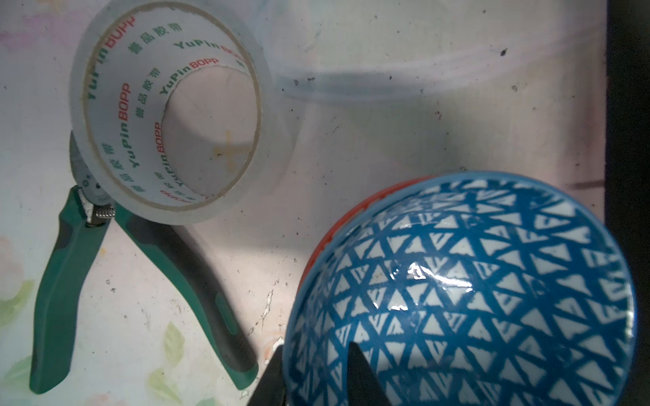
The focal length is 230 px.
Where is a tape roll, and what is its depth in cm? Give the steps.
Pixel: (147, 43)
Edge pixels: (75, 139), (269, 72)
Size in the image = √((269 − 75)² + (139 − 72)²) = 205 px
Real size ≈ 9.3 cm
Distance from the camera = focal length × real size / size in the image = 230 × 9.3 / 205 = 10.4 cm
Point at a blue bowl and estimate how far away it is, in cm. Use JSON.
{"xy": [472, 281], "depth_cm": 11.3}
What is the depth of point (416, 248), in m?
0.11
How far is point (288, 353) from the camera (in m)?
0.07
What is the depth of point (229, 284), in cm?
15.5
